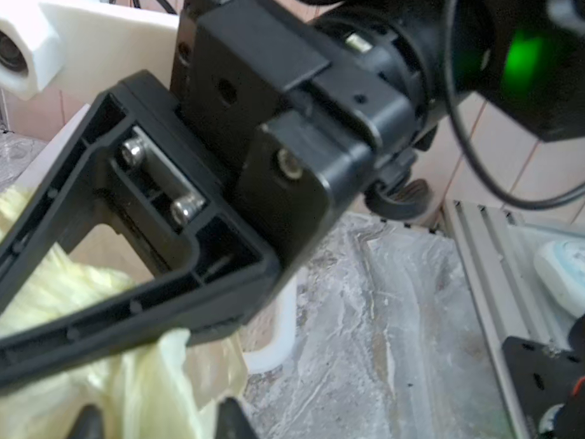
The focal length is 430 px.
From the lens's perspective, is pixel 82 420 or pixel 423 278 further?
pixel 423 278

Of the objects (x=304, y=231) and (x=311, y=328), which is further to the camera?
(x=311, y=328)

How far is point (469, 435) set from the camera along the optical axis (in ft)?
1.38

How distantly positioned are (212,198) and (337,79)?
37mm

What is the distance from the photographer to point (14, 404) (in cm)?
8.5

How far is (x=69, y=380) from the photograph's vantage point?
0.292 feet

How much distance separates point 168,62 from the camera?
4.95 inches

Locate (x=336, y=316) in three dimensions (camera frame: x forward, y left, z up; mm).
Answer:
(479, -37, -90)

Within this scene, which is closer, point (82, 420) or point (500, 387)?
point (82, 420)

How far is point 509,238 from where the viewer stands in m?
0.64

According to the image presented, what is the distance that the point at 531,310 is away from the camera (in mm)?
551

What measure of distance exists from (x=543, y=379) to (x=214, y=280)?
1.471 feet

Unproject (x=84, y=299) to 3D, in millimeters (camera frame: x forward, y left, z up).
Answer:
(101, 52, -20)

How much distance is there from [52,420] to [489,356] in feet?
1.54

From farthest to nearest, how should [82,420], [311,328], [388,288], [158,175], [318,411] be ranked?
[388,288]
[311,328]
[318,411]
[158,175]
[82,420]

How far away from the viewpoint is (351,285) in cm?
51.5

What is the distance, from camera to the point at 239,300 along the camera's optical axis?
10.2cm

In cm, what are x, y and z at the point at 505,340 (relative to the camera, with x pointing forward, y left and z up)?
(50.1, -18.8, -10.4)

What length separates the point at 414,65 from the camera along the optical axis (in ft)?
0.44

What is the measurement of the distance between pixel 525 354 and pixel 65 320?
0.48 meters

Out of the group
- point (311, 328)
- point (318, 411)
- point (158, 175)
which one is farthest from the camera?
point (311, 328)

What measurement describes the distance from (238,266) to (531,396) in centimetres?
42.6

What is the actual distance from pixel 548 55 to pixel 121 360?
0.14 meters
